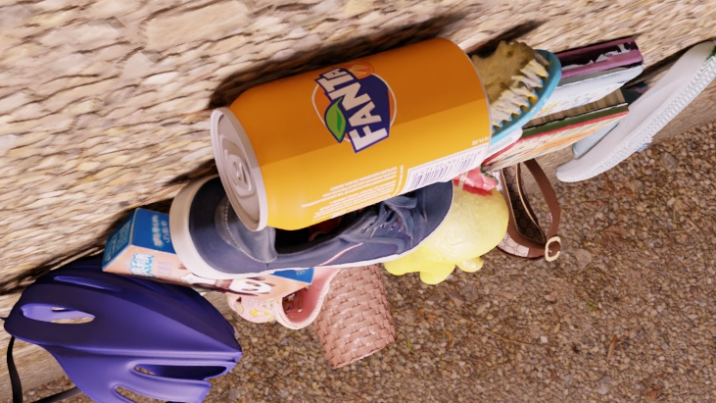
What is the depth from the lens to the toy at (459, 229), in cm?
92.9
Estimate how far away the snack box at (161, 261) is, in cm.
73.7
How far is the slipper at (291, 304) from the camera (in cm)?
105.9
